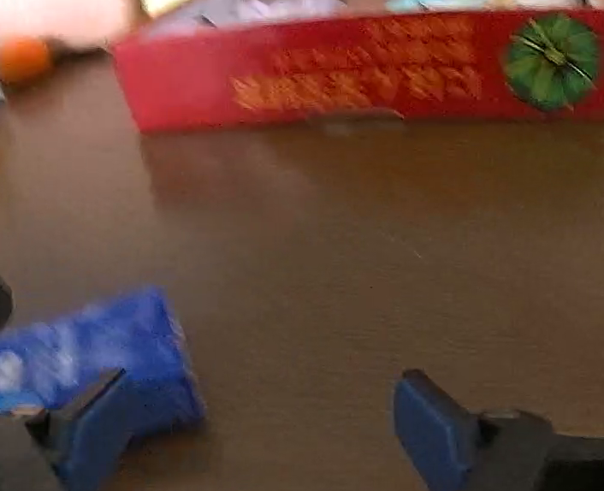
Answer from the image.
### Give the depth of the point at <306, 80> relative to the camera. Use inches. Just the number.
15.2

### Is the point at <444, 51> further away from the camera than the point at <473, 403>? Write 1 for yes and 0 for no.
1

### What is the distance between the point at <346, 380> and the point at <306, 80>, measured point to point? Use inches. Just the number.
8.9

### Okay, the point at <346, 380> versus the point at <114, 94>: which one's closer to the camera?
point at <346, 380>

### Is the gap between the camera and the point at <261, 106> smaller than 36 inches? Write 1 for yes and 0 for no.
1

